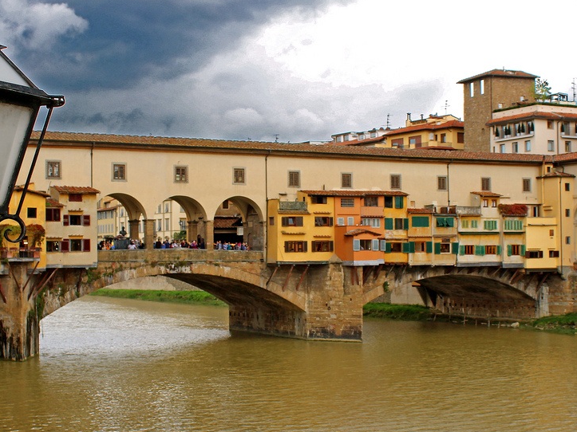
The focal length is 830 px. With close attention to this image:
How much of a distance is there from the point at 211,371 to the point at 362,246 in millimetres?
9523

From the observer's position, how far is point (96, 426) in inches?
692

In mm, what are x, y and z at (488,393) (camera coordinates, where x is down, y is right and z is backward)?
(4604, 5181, -21832)

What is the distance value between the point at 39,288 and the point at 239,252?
764 centimetres

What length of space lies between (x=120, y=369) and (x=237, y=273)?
7.26 metres

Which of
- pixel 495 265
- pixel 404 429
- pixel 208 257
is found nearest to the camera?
pixel 404 429

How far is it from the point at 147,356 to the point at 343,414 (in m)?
9.90

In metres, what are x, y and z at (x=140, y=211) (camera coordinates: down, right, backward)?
(-0.16, -5.43, -30.47)

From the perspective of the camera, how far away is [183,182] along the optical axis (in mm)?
30434

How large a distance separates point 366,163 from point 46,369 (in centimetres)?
1593

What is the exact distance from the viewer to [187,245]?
31.0 m

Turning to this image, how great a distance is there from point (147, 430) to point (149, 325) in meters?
20.0

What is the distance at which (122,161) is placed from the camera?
29193 mm

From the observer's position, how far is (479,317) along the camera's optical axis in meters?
38.9

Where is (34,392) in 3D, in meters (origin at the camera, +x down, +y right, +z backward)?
(4.47, -6.42, -20.69)

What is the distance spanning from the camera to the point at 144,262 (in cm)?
2884

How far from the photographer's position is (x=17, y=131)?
3472 mm

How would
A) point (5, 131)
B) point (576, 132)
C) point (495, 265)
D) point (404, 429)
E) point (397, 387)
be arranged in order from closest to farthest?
point (5, 131)
point (404, 429)
point (397, 387)
point (495, 265)
point (576, 132)

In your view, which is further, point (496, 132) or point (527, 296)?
point (496, 132)

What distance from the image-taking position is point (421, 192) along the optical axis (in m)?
35.4

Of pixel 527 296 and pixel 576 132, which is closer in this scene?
pixel 527 296

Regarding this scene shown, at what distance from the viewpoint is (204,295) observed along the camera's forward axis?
48387mm
